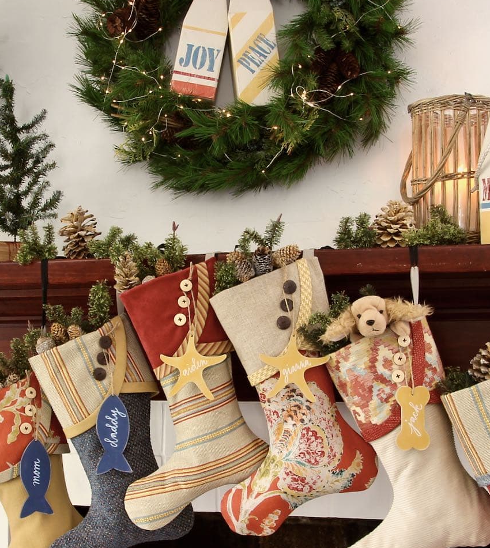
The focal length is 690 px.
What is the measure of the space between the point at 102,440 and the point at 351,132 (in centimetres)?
78

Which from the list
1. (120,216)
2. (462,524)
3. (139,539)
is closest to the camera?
(462,524)

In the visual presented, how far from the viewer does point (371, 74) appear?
1374 millimetres

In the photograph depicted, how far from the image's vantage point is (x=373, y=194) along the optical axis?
1.45 metres

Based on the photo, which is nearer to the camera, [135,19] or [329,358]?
[329,358]

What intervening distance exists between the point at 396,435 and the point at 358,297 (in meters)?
0.28

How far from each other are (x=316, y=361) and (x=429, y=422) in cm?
21

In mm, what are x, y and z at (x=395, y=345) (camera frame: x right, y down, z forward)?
(245, 116, 1112)

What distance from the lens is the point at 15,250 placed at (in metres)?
1.51

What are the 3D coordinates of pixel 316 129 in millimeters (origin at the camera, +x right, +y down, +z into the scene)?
(146, -294, 1399)

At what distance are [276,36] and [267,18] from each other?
5cm

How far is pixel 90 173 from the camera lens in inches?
65.4

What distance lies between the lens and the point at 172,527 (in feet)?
4.26

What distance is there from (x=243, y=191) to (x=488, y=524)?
0.83m

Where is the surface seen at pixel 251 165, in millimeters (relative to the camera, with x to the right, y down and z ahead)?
(13, -229, 1454)

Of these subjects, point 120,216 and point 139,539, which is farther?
point 120,216

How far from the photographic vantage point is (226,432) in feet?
4.07

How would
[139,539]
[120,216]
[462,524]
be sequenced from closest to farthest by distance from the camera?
1. [462,524]
2. [139,539]
3. [120,216]

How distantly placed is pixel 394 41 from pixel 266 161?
36 cm

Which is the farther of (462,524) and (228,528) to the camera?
(228,528)

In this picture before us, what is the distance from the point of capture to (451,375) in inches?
43.8

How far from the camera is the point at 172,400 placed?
4.11 feet

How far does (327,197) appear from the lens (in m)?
1.48
